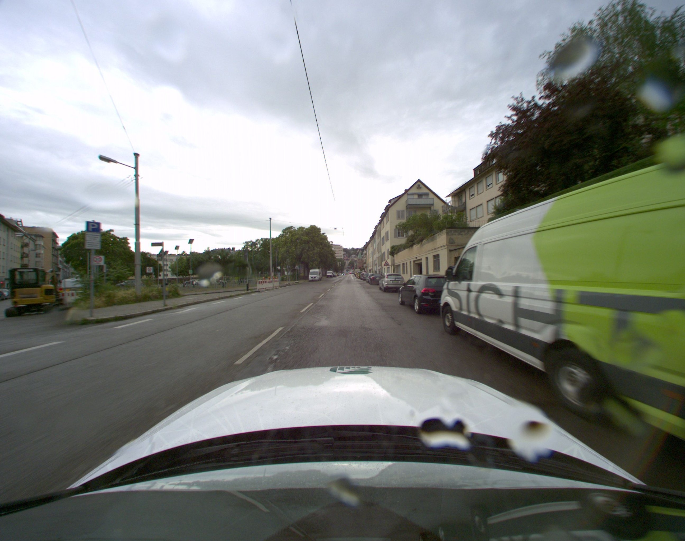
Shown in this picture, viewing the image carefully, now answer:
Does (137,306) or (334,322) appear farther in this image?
(137,306)

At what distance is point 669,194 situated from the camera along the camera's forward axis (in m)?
2.05

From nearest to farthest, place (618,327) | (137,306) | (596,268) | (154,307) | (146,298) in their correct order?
1. (618,327)
2. (596,268)
3. (154,307)
4. (137,306)
5. (146,298)

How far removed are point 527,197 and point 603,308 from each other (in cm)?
1168

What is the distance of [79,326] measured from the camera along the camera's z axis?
28.4 ft

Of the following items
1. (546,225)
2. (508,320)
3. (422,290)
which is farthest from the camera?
(422,290)

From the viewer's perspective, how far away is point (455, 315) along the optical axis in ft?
19.4

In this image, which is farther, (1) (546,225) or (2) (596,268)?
(1) (546,225)

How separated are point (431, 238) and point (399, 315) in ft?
50.8

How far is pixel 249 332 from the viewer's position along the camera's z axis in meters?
6.64

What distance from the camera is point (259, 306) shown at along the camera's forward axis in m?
12.2

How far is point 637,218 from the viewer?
2273mm

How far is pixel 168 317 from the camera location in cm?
980

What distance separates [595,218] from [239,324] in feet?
26.8

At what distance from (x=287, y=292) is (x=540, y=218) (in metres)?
18.8

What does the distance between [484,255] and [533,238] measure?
49.2 inches

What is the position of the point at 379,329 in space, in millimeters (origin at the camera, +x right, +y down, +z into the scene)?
(856, 1599, 6875)

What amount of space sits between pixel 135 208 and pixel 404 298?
59.6ft

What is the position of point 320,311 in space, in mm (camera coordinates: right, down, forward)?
(-1039, 1653, 10157)

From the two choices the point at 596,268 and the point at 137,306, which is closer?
the point at 596,268

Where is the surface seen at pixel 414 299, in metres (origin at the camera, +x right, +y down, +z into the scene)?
(2.63, 1.19, 10.10)

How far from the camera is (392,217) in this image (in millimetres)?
46020

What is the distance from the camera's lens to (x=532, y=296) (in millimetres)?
3411
